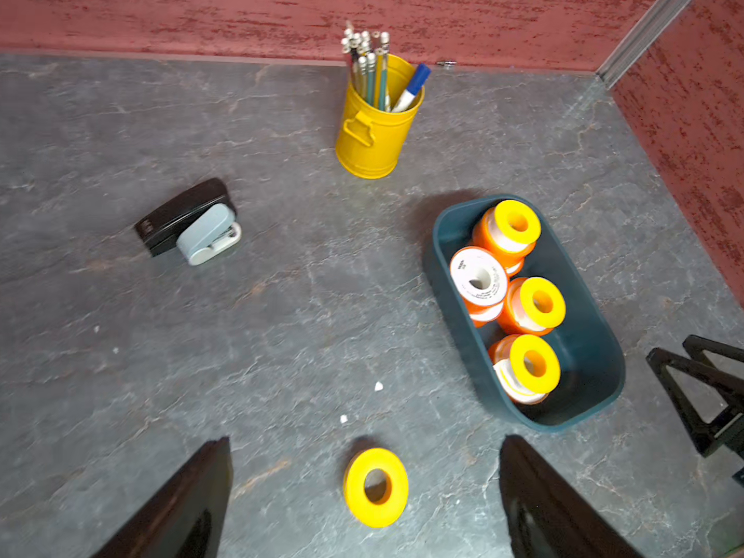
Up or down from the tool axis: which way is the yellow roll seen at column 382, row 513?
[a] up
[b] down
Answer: [b] down
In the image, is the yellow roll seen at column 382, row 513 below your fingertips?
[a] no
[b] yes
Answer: [b] yes
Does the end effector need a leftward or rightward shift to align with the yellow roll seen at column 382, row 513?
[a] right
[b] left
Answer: [a] right
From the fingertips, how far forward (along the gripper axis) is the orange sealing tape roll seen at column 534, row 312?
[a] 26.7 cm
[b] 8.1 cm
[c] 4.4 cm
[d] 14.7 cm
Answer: [a] 26.7 cm
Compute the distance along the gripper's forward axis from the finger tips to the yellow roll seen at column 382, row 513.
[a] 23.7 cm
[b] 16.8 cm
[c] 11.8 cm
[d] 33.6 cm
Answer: [c] 11.8 cm
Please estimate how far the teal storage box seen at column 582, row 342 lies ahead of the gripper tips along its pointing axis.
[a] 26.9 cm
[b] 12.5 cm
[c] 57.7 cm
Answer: [a] 26.9 cm
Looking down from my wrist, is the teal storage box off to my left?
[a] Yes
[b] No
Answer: [b] No
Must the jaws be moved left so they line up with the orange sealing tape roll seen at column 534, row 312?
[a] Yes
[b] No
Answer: [b] No
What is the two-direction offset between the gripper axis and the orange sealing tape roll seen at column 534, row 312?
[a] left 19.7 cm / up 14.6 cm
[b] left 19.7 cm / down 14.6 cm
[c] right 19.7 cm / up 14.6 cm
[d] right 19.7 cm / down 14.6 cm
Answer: [d] right 19.7 cm / down 14.6 cm
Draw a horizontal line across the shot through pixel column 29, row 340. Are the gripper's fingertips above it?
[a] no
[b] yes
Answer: [a] no
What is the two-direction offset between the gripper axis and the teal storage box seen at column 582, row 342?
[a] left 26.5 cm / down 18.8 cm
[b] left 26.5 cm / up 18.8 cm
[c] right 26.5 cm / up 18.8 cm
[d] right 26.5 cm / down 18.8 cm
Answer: [d] right 26.5 cm / down 18.8 cm
